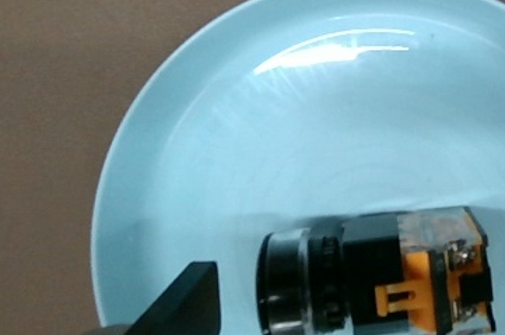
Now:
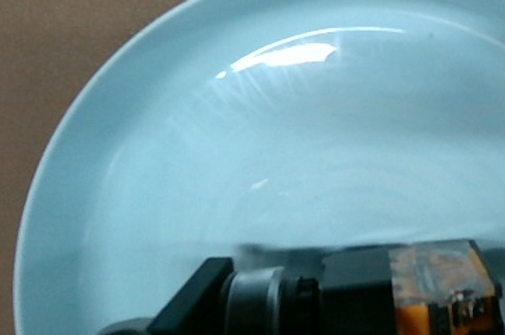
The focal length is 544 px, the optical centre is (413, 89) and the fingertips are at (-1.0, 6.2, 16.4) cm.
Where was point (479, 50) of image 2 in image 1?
[474, 49]
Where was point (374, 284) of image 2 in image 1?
[385, 239]
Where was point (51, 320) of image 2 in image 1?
[119, 276]
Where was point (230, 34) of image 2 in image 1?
[263, 37]
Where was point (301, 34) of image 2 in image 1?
[324, 35]
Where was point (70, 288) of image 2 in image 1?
[134, 250]
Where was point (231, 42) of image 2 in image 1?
[264, 43]
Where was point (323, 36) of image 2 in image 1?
[342, 38]
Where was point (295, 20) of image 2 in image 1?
[319, 24]
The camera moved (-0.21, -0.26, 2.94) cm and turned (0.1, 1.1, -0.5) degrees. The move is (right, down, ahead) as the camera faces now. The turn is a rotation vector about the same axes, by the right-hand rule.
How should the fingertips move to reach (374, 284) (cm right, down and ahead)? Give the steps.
Same point in image 1: (385, 239)
Lens distortion: small
With the camera's turn undone = (385, 239) rotated by (-0.1, -1.1, 0.5) degrees = (373, 240)
Shift in y = 240 - 284 = -44 px
Pixels from centre = 240 - 89 = 151 px
Depth = (focal length * move down - pixels from centre * move ahead) / shift = (544 * (-0.26) - 151 * 2.94) / (-44) = (-141.44 - 443.94) / (-44) = -585.38 / (-44) = 13.3 cm
Right of the camera = (x - centre x) * depth / focal length = (374 - 413) * 13.3 / 544 = -1.0 cm
Down from the camera = (y - centre y) * depth / focal length = (284 - 89) * 13.3 / 544 = 4.8 cm
Offset = (right, down, depth) - fingertips = (-1.0, 4.8, 13.3) - (-1.0, 6.2, 16.4) = (0.0, -1.4, -3.1) cm
Between the fingers? maybe
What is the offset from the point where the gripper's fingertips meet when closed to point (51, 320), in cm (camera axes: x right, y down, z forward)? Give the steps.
Same point in image 1: (119, 276)
Lens distortion: small
With the camera's turn undone = (119, 276) rotated by (-0.1, -1.1, 0.5) degrees = (104, 276)
Shift in x = 104 - 51 = 53 px
Pixels from centre = 104 - 413 = -309 px
Depth = (focal length * move right - pixels from centre * move ahead) / shift = (544 * (-0.21) - (-309) * 2.94) / 53 = (-114.24 - (-908.46)) / 53 = 794.22 / 53 = 15.0 cm
Right of the camera ≈ -10.1 cm
Down from the camera ≈ 6.5 cm
Offset = (right, down, depth) - fingertips = (-10.1, 6.5, 15.0) - (-1.0, 6.2, 16.4) = (-9.1, 0.3, -1.4) cm
Between the fingers? no
